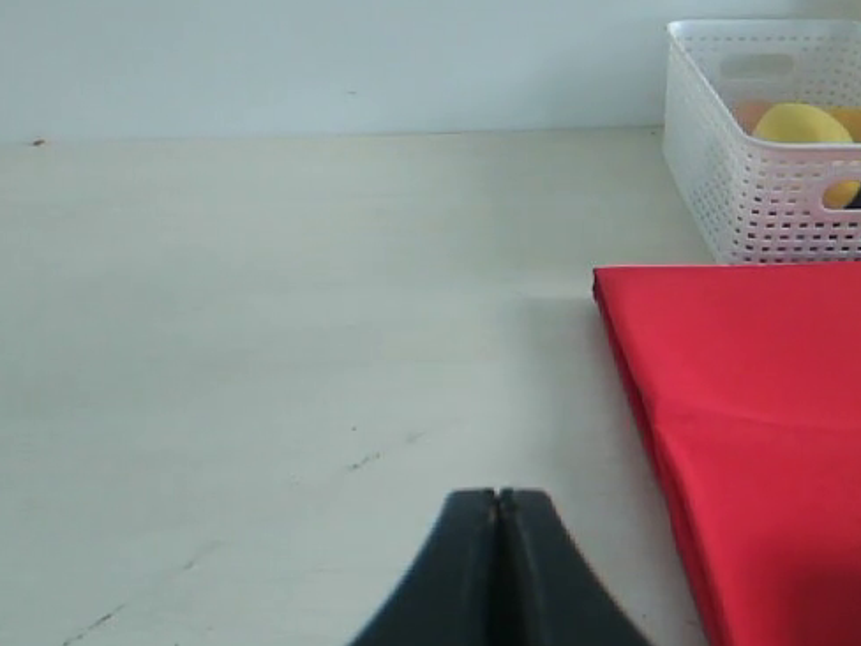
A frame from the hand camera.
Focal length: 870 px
On which side of the yellow lemon near (787, 122), right or left as the camera sees it, should a brace go so it doesn't tip when the gripper pulls it sideways?
=> Left
Is the yellow lemon near (787, 122) inside a full-height crop that spans from the image's right edge to the gripper?
=> Yes
Laying a cloth over one half of the frame, left or right, which half leaves the part of the red cloth near (823, 405) covered?
=> Right
